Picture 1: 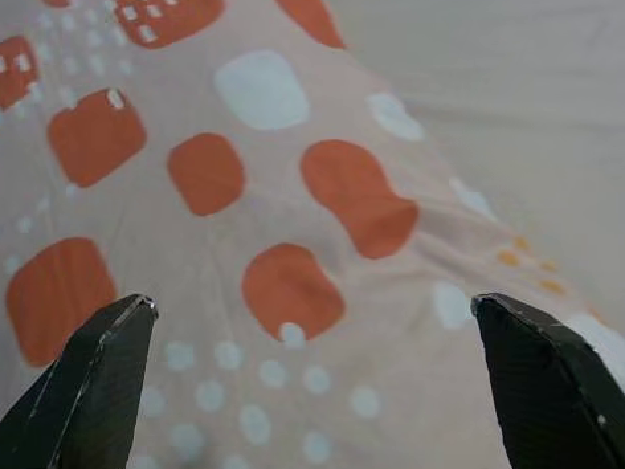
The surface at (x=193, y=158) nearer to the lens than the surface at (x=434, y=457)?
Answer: no
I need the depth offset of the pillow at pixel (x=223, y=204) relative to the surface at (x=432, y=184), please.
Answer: -4.2cm
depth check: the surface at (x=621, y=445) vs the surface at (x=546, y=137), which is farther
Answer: the surface at (x=546, y=137)
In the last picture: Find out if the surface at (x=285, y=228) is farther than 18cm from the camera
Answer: yes
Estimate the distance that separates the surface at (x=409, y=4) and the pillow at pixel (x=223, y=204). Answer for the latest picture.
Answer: 38.7cm
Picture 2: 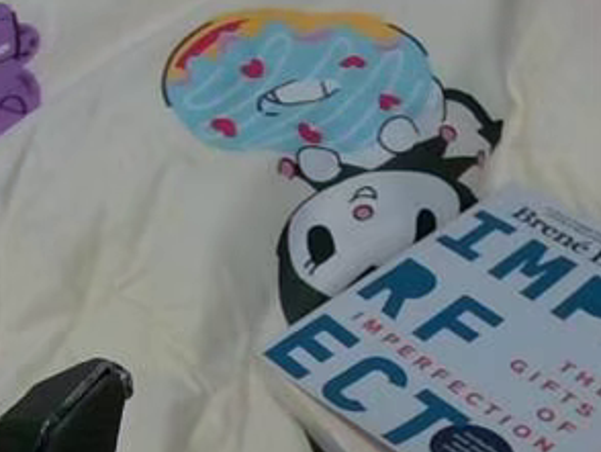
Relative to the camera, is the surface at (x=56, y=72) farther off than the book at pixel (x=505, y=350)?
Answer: yes
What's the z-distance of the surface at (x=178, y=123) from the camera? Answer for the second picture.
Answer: 43.9cm
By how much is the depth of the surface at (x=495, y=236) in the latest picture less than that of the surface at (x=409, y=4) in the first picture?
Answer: 12.3cm
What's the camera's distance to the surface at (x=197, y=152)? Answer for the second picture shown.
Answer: 42.9cm
